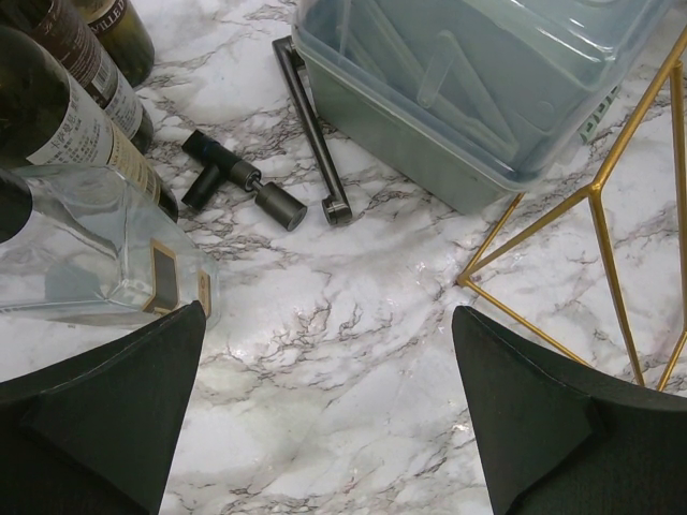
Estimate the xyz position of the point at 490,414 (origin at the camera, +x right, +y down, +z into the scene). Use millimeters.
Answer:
(39, 41, 113)

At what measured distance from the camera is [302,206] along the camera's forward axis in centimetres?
36.8

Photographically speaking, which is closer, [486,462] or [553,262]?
[486,462]

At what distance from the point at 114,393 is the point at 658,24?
285 millimetres

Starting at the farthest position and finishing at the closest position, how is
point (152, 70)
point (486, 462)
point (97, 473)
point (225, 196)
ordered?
point (152, 70) > point (225, 196) > point (486, 462) > point (97, 473)

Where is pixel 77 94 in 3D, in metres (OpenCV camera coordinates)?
(-0.144, -0.090, 0.222)

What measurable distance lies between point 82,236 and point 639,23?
0.893 feet

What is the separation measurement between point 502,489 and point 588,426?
0.156ft

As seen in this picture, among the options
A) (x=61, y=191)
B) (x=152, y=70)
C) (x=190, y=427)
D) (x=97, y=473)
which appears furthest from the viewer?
(x=152, y=70)

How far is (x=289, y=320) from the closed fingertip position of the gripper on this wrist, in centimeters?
22.6

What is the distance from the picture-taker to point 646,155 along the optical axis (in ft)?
1.396

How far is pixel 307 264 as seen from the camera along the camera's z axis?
1.248 ft

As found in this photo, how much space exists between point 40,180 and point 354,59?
209 millimetres

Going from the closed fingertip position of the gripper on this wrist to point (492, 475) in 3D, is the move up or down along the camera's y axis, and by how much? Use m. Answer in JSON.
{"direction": "down", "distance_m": 0.038}

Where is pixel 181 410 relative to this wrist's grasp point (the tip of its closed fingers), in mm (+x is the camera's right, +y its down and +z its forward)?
(-44, 26, -21)

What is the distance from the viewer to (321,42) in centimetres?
29.3

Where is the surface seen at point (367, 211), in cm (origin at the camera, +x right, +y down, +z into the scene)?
(1.9, -4.8, 39.5)

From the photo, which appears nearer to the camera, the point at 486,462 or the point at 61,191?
the point at 486,462

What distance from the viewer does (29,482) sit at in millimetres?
68

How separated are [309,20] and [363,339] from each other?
0.251m

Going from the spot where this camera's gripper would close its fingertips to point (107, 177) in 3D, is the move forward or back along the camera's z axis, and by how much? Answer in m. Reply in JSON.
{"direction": "forward", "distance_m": 0.039}

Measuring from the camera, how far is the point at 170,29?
1.401ft

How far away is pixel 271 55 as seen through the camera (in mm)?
426

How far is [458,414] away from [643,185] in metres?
0.296

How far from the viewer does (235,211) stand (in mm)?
387

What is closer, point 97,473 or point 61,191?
point 97,473

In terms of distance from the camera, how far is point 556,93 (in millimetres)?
227
